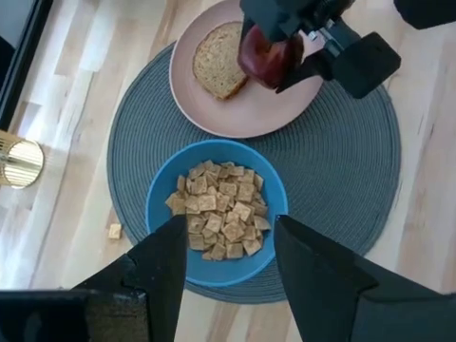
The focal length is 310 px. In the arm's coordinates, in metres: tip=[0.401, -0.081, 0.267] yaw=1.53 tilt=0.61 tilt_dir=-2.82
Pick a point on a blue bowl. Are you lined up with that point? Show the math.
Blue bowl: pixel (215, 214)
Where the gripper would land if lowered straight down: (266, 237)
Offset right in the image ≈ -0.054 m
Offset up in the image ≈ 0.025 m
Image right, in the arm's axes = (cos(yaw), sin(yaw)) = (cos(1.53), sin(1.53)) = (0.041, 0.999)
Image up, in the arm's axes = (-sin(yaw), cos(yaw)) = (-0.999, 0.041)
Move = offset right · image right + offset up · image up = -0.054 · (0.041, 0.999) + 0.025 · (-0.999, 0.041) = (-0.027, -0.053) m
New position = tip + move = (0.401, -0.081) + (-0.027, -0.053) = (0.374, -0.134) m
Distance to move = √((-0.027)² + (-0.053)²) = 0.059 m
Lined up (within 0.02 m)? 0.059 ≥ 0.02, so no
